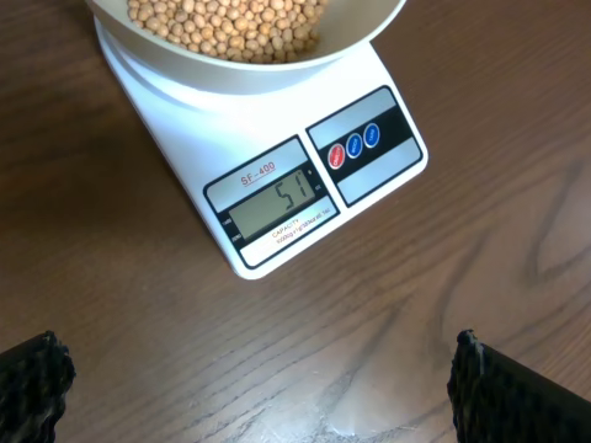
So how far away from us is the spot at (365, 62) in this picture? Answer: ~26.4 cm.
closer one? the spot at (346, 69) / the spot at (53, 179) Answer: The spot at (53, 179).
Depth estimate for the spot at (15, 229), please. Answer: ~19.6 cm.
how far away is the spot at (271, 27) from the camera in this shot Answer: ~21.6 cm.
